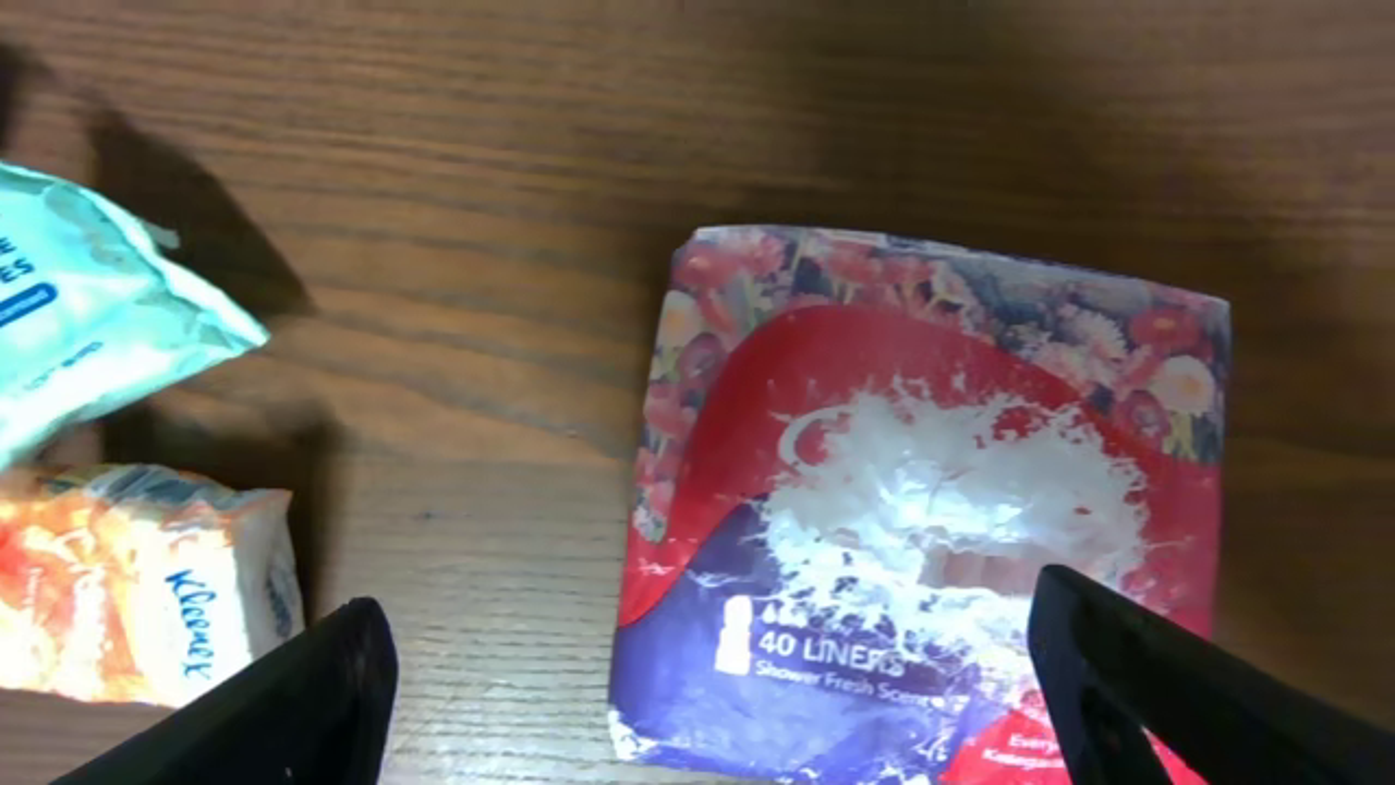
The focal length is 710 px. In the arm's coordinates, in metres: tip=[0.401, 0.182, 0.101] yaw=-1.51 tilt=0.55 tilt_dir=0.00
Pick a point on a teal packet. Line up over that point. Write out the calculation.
Teal packet: at (118, 323)
Spot straight below the gripper: (681, 586)
Gap right in the image ≈ -0.136 m
Gap up in the image ≈ 0.058 m
Image right, in the arm's axes = (cos(yaw), sin(yaw)) = (cos(-1.51), sin(-1.51)) = (0.061, -0.998)
Image up, in the arm's axes = (-sin(yaw), cos(yaw)) = (0.998, 0.061)
Move = gap right * image right + gap up * image up = -0.136 * (0.061, -0.998) + 0.058 * (0.998, 0.061) = (0.050, 0.139) m
Goal = tip + move = (0.401, 0.182) + (0.050, 0.139) = (0.451, 0.321) m
Length of the move = sqrt(0.050^2 + 0.139^2) = 0.148 m
Already lined up (within 0.02 m)? 0.148 >= 0.02, so no
